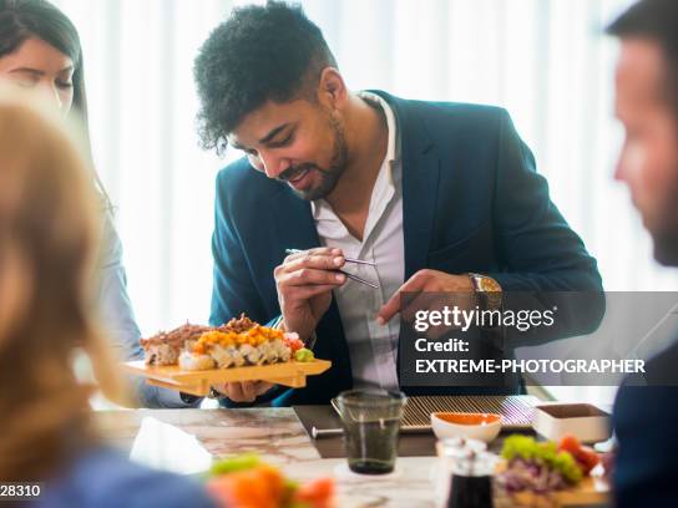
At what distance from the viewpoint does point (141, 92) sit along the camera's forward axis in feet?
9.14

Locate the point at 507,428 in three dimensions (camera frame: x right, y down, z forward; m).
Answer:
(0.29, 0.30, 1.40)

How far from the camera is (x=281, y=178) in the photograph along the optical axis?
6.32ft

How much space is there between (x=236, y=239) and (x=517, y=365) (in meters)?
0.82

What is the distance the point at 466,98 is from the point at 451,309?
146cm

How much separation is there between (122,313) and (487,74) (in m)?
1.80

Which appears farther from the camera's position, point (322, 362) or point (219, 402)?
point (219, 402)

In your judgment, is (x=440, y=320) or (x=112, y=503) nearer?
(x=112, y=503)

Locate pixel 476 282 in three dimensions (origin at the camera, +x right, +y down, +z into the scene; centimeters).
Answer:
(30, 6, 178)

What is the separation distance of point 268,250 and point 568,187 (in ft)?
5.09

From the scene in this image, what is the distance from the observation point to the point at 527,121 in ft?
10.2

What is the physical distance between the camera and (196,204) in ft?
9.26

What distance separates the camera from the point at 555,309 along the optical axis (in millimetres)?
1898

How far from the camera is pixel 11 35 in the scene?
1743mm

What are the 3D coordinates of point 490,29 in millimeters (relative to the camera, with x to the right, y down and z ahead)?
(573, -851, 3058)

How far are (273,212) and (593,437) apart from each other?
1.06 metres

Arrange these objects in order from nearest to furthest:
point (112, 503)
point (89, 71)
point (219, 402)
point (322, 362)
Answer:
1. point (112, 503)
2. point (322, 362)
3. point (219, 402)
4. point (89, 71)

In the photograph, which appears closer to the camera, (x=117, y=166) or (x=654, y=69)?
(x=654, y=69)

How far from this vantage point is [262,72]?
1.84m

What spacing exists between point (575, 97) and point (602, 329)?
0.90 meters

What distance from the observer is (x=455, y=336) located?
2.04m

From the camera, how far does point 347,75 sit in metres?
2.91

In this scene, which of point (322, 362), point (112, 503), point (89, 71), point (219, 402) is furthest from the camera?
point (89, 71)
